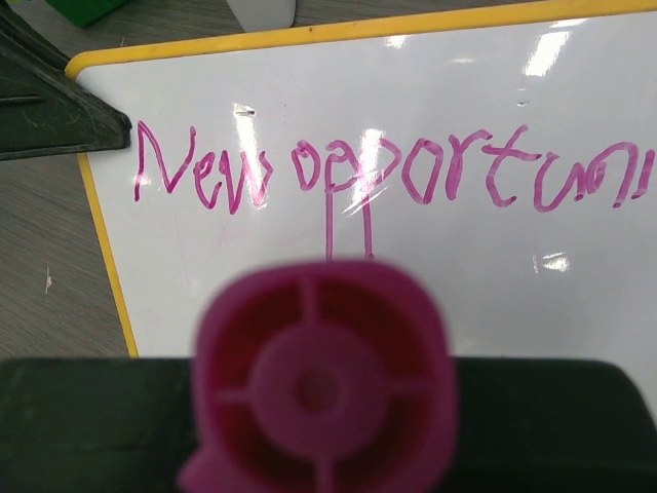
<question>Depth check: which is nearer the camera, the point at (548, 223) or the point at (32, 252)? Tell me briefly.</question>
<answer>Should be the point at (548, 223).</answer>
<question>How far away does the point at (553, 288) sit from the point where this was shot? Tell me briefly.</question>
<answer>Approximately 14.7cm.</answer>
<question>How far away from the viewer does the point at (368, 152) sit? Tell me briefly.</question>
<answer>15.2cm from the camera.</answer>
<question>distance from camera to the point at (547, 130)? Tell me briefly.</question>
<answer>About 13.1cm from the camera.</answer>
<question>camera to the point at (121, 265) distance pls
Tell me briefly.</question>
<answer>21.1cm from the camera.</answer>
<question>What is the distance between the camera and the point at (539, 349)? Tell me briefly.</question>
<answer>Depth: 15.6cm.</answer>
<question>How far does the point at (547, 130) sit from the point at (553, 288)? Tell me briefly.</question>
<answer>Just about 5.7cm.</answer>
